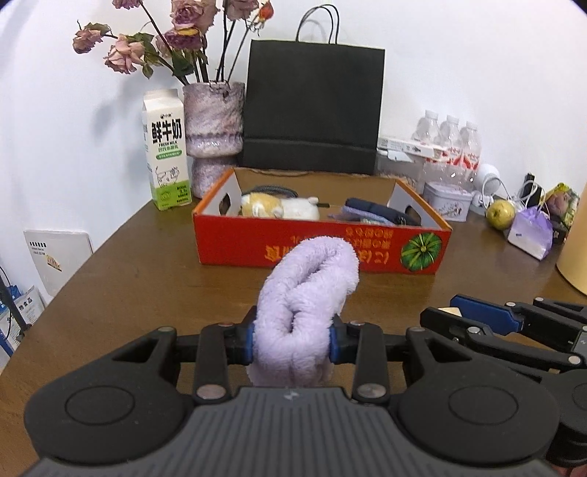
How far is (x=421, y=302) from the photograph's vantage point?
294 millimetres

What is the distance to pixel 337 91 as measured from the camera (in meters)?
0.433

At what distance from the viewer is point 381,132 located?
0.571 meters

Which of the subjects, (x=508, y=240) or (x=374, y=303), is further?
(x=508, y=240)

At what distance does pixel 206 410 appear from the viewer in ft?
0.169

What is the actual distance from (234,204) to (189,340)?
0.388 metres

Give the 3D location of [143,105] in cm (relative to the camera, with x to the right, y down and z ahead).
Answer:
(-27.0, -25.2, 39.8)

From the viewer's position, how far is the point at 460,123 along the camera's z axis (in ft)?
1.767

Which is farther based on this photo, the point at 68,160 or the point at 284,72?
the point at 68,160

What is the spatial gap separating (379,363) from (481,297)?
1.070ft

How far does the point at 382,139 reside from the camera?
0.491m

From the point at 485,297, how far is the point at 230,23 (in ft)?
2.104

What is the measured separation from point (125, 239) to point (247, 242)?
0.231 m

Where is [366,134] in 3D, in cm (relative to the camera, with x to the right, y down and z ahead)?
(13.8, -20.3, 46.5)

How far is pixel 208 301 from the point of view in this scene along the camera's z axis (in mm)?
283

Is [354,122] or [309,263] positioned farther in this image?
[354,122]

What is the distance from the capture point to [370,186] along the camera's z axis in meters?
0.508
